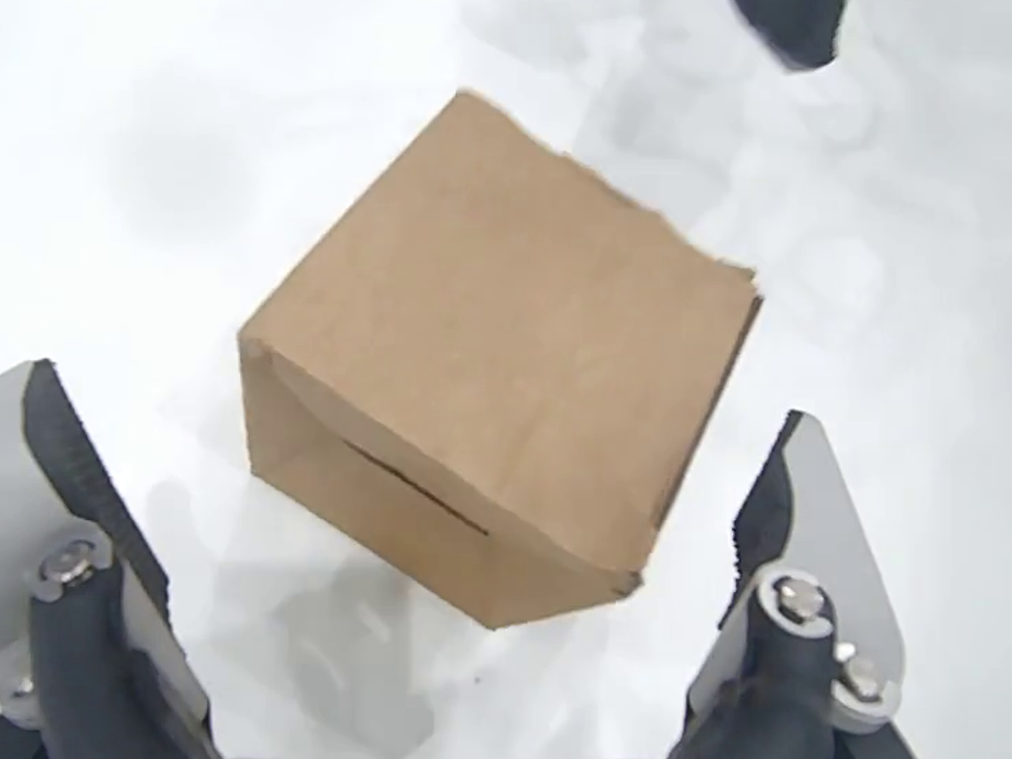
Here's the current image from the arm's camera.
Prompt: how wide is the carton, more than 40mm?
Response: Yes

